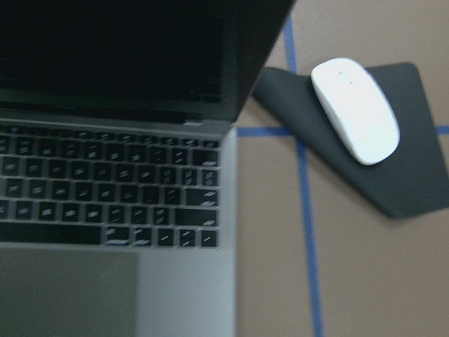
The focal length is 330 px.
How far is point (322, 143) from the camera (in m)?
0.328
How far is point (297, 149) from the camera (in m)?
0.327
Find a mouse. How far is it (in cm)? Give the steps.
Location: (356, 105)
Endpoints: (328, 60), (386, 157)
Size in pixels = √((386 - 328)² + (157 - 60)²) = 113 px
Actual size ≈ 11.5 cm
Depth = focal length × actual size / size in pixels = 330 × 11.5 / 113 = 33.6 cm
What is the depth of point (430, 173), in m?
0.336
